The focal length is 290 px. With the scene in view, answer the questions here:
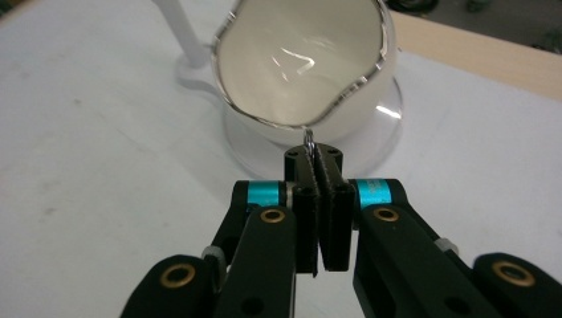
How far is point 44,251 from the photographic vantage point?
0.814 feet

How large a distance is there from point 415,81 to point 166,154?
0.246 m

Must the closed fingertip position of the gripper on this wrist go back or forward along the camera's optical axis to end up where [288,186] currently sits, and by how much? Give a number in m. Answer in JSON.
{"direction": "back", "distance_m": 0.023}

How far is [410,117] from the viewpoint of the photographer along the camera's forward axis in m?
0.253

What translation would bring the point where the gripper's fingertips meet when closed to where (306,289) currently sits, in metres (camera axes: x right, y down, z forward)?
(0.010, 0.085, 0.088)

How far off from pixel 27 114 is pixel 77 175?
0.132m

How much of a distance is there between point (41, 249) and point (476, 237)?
34.9 cm

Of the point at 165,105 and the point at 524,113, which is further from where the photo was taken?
the point at 165,105

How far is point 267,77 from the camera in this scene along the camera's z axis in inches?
9.62

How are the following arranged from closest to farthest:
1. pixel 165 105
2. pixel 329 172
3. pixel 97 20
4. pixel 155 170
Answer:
pixel 329 172, pixel 155 170, pixel 165 105, pixel 97 20

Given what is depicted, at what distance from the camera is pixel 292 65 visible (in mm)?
249

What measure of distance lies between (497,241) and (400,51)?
0.634 feet

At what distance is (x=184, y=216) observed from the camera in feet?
0.795

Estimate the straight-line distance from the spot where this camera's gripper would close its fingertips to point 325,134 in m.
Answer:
0.100

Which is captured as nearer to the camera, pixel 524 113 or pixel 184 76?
pixel 524 113

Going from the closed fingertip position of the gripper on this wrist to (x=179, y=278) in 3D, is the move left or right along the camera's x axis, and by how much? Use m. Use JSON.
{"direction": "left", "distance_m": 0.029}

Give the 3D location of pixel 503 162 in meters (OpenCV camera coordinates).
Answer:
(0.172, 0.003, 0.221)

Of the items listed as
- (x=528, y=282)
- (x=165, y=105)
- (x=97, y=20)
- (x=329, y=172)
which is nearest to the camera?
(x=528, y=282)

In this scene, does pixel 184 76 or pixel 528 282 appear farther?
pixel 184 76

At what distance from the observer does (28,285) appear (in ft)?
0.772

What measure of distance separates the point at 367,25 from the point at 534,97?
16.7cm

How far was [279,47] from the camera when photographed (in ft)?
0.810

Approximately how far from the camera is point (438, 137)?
24.0 cm

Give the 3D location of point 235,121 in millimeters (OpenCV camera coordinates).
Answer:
(-42, -35, 268)

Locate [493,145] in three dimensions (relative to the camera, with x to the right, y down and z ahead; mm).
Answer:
(171, -11, 229)

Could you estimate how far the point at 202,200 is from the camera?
24.7cm

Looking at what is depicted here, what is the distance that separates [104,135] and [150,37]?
5.85 inches
